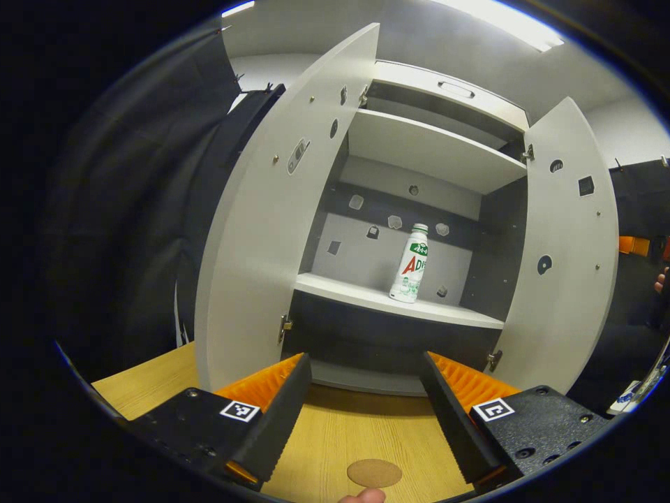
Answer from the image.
Find a lone grey cabinet and give the pixel. Not visible? Then just say 'None'.
Answer:
[424, 150]
I need to know which of the spot at pixel [361, 237] and the spot at pixel [299, 160] is farther from the camera. Tell me briefly.
Answer:
Looks like the spot at pixel [361, 237].
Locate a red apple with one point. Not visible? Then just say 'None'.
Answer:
None
